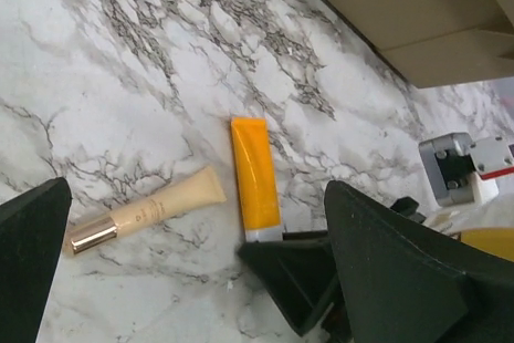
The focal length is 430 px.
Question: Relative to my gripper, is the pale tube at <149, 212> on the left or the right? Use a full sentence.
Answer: To bring the tool in line with the pale tube at <149, 212>, nudge it left.

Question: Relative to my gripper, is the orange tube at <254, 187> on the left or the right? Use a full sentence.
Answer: To bring the tool in line with the orange tube at <254, 187>, nudge it right.

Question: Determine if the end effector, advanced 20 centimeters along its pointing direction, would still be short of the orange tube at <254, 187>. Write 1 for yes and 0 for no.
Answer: 0

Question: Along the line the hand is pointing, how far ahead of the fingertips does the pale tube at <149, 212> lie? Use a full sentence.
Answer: Counting only the direction the gripper points, the pale tube at <149, 212> is ahead of the jaw tips by 2.4 inches.

